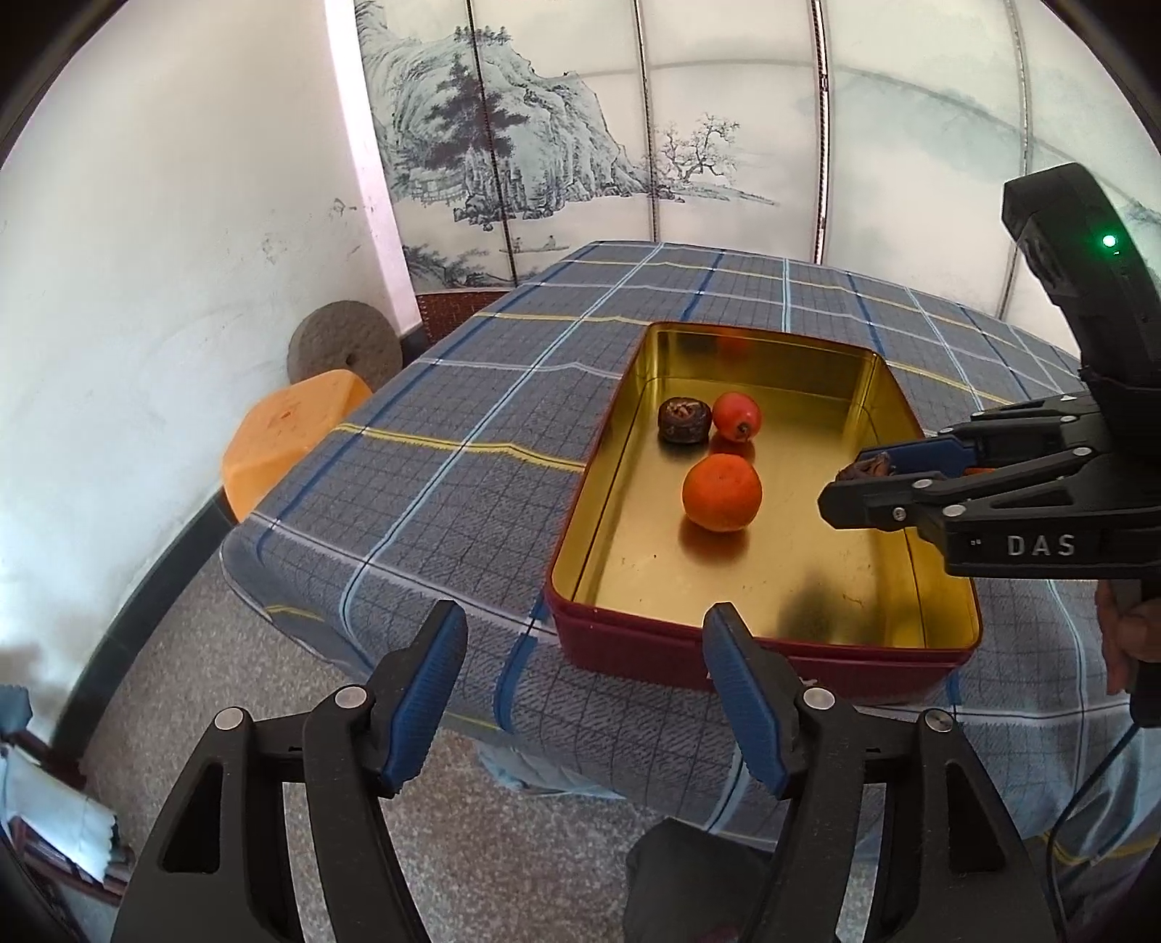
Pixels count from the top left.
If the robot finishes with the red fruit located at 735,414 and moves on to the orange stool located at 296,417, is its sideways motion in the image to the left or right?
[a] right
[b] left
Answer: [b]
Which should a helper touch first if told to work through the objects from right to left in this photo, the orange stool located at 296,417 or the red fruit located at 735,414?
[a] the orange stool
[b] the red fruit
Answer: [b]
